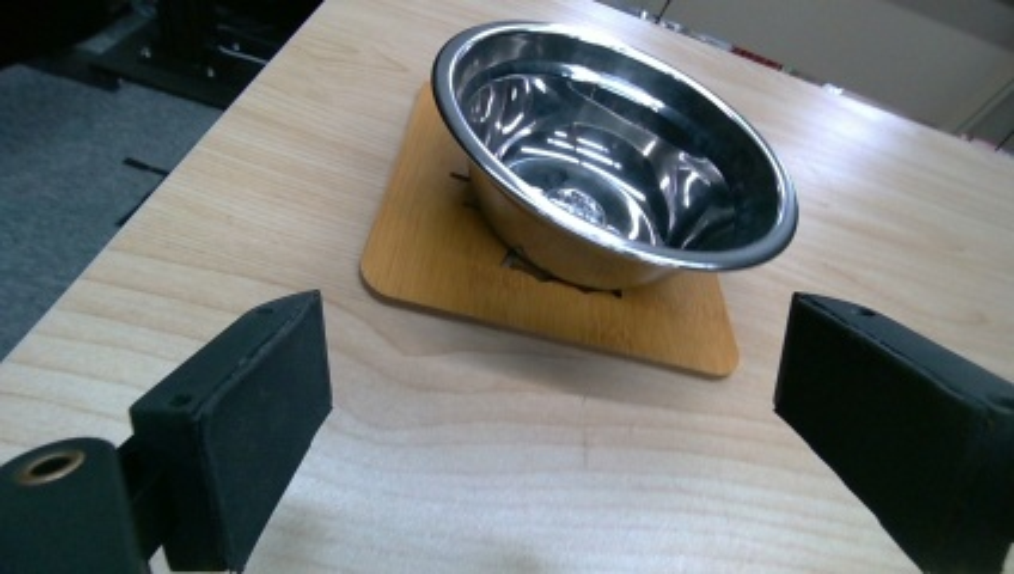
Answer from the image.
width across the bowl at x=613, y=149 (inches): 4.7
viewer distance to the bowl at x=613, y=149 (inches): 9.3
